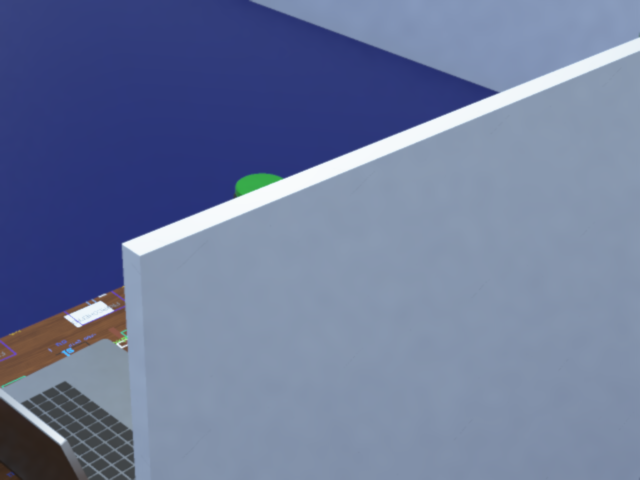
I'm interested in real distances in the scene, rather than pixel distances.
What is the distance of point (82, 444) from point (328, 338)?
56.9 cm

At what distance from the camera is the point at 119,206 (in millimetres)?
3572

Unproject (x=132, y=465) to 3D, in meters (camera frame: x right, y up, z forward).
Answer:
(-0.220, -0.264, 1.402)

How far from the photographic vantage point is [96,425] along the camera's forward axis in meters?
1.461

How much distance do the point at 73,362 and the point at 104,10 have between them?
12.083ft

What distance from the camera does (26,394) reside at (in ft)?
4.955

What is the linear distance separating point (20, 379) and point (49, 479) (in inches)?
11.66

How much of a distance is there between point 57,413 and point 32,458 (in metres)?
0.219

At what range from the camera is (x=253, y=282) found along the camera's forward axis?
0.876 meters

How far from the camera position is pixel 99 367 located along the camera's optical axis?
61.59 inches

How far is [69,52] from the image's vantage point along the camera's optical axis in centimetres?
461.2

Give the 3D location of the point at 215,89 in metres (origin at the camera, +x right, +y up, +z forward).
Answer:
(-0.380, 0.547, 4.351)

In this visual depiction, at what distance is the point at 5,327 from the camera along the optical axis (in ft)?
9.880

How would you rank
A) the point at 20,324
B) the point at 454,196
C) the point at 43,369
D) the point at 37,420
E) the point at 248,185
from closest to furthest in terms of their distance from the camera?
the point at 454,196 → the point at 37,420 → the point at 43,369 → the point at 248,185 → the point at 20,324

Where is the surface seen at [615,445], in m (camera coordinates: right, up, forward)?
(0.366, -0.254, 1.482)

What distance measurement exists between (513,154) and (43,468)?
0.591 m

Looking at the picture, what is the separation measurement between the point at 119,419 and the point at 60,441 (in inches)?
13.81

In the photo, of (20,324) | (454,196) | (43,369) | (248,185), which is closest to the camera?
(454,196)

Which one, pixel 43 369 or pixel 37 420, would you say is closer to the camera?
pixel 37 420

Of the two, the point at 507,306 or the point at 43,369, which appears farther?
the point at 43,369

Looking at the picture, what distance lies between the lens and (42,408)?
148.6 cm

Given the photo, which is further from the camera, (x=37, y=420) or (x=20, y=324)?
(x=20, y=324)

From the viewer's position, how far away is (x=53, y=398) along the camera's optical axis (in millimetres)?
1504
